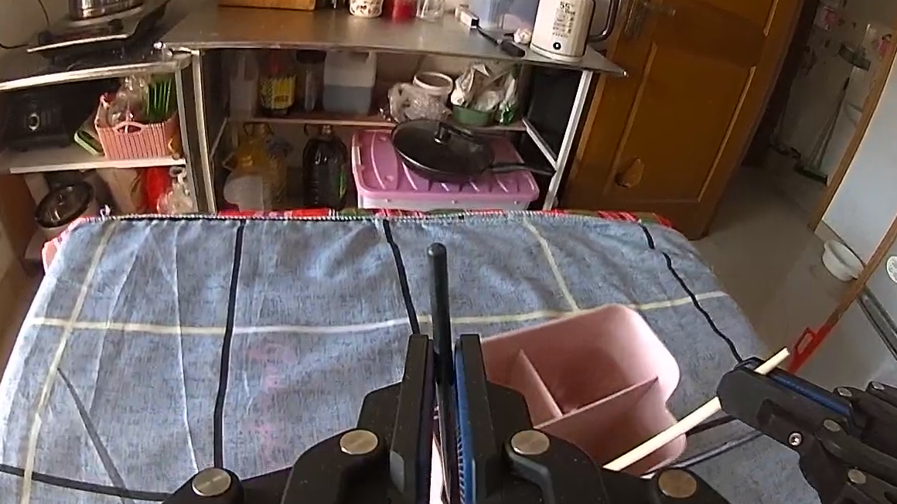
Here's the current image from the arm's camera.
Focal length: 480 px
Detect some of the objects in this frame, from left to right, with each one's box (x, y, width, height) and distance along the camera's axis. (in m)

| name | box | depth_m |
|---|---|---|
| pink plastic basket | [96, 113, 86, 46] | 1.002 |
| clear plastic container | [223, 49, 36, 69] | 1.277 |
| clear plastic container | [296, 50, 30, 63] | 1.364 |
| clear plastic container | [323, 51, 54, 64] | 1.395 |
| pink plastic storage box | [352, 130, 187, 81] | 1.338 |
| black frying pan | [391, 120, 160, 63] | 1.344 |

